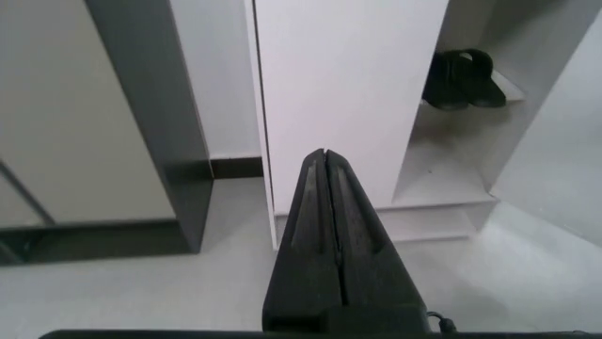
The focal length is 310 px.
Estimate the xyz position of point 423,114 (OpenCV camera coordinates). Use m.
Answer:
(0.329, -0.157, 0.816)

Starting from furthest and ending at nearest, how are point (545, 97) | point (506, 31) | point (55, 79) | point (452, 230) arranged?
point (452, 230)
point (506, 31)
point (545, 97)
point (55, 79)

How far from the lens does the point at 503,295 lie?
655mm

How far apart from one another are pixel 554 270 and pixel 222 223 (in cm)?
78.9

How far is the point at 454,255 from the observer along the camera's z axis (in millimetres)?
718

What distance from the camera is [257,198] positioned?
839 millimetres

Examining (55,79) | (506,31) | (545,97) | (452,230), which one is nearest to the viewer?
(55,79)

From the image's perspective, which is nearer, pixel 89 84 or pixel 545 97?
pixel 89 84

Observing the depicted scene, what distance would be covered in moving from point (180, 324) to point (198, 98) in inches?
19.80

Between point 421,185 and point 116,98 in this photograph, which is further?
point 421,185

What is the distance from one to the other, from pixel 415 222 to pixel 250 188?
17.58 inches

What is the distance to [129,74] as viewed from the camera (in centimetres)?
44.0

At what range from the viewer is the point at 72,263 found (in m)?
0.69

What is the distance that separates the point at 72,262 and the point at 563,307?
1.08 m

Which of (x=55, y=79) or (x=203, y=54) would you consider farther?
(x=203, y=54)

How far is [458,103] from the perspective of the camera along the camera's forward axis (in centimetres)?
52.5

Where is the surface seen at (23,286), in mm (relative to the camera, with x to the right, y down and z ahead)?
(-599, 245, 658)

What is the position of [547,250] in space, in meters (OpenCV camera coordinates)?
(0.592, 0.183, 0.727)

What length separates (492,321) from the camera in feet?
2.03

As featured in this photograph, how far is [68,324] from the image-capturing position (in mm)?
599

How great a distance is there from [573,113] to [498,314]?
1.352ft

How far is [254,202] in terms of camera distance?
2.717ft

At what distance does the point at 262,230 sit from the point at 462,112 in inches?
22.92
